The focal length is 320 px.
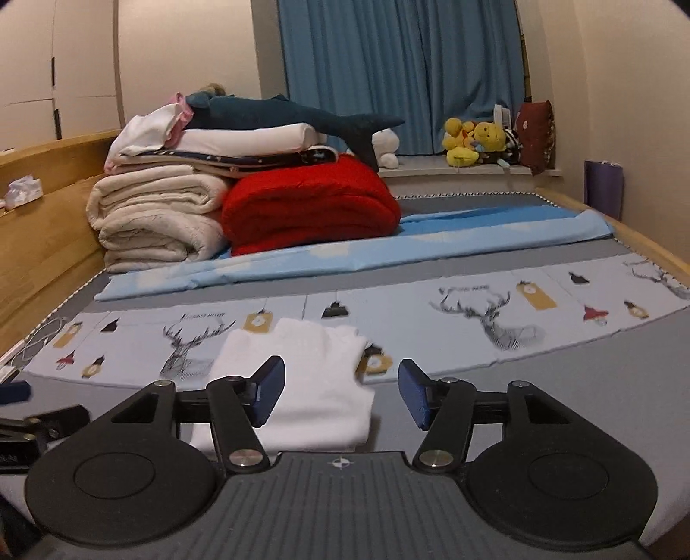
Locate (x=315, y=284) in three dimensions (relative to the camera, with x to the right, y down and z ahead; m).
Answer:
(-0.068, -0.013, 0.802)

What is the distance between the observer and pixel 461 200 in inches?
52.79

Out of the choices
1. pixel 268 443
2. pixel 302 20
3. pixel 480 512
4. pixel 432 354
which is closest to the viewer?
pixel 480 512

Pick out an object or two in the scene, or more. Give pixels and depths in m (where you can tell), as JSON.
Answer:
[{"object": "shark plush", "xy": [285, 116], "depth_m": 1.029}, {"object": "wooden headboard", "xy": [47, 207]}, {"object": "red blanket", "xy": [311, 207], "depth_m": 0.955}, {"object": "light blue sheet", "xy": [345, 254], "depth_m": 0.899}]

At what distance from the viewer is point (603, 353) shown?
422mm

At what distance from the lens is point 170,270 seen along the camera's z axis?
954 mm

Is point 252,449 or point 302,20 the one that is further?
point 302,20

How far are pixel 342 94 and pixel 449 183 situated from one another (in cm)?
99.6

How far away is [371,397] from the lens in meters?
0.381

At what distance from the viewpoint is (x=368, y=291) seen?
0.737m

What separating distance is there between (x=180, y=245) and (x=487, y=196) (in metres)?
1.320

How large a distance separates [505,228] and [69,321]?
1.427 metres

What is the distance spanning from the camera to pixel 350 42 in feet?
5.385

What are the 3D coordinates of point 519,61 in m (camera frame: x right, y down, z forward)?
(1.225, -1.579, 1.563)

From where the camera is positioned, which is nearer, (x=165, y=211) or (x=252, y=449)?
(x=252, y=449)

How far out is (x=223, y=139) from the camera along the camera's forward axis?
0.982m

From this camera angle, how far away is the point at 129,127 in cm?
102.0

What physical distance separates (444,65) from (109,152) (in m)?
2.020
